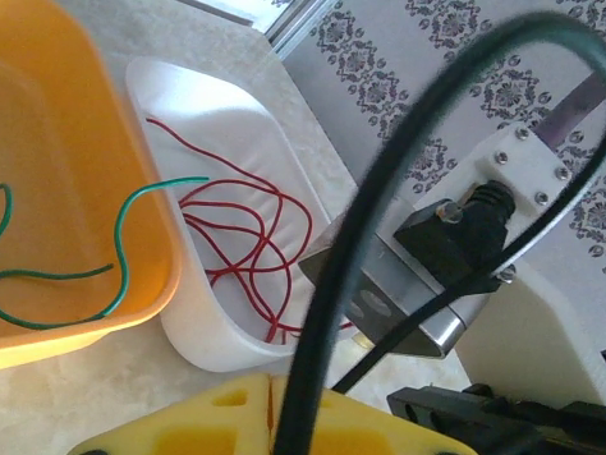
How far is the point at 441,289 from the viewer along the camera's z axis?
0.126 metres

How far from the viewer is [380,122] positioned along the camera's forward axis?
72.8cm

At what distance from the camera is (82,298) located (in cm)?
29.0

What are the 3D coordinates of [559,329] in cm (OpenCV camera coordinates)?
(6.1, 2.4, 12.5)

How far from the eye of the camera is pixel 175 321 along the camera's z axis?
12.05 inches

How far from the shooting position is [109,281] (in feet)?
0.996

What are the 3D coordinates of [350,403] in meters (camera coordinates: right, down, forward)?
(0.007, 0.027, 0.079)

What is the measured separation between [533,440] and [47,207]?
0.290 m

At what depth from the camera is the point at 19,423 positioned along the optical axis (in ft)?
0.769

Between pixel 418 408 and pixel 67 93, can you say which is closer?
pixel 418 408

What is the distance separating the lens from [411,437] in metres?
0.070

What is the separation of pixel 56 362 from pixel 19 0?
0.765 feet

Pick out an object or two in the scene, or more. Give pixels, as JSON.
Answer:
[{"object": "loose green wire", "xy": [122, 251]}, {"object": "thin black wire", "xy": [313, 354]}]

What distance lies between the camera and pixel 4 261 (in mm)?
267

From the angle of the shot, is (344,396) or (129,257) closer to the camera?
(344,396)

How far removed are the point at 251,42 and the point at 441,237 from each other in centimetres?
63.6

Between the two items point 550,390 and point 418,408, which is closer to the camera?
point 550,390

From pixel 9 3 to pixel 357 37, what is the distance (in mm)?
524
